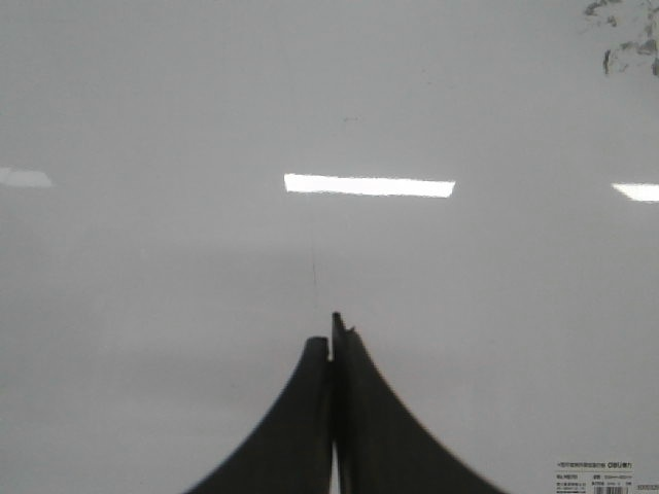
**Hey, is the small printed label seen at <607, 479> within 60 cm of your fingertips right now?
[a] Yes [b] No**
a

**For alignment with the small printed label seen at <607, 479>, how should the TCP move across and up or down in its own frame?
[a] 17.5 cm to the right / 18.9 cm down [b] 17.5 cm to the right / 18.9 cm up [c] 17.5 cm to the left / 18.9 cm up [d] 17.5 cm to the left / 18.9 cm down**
a

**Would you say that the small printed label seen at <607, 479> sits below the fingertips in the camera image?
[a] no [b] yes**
b

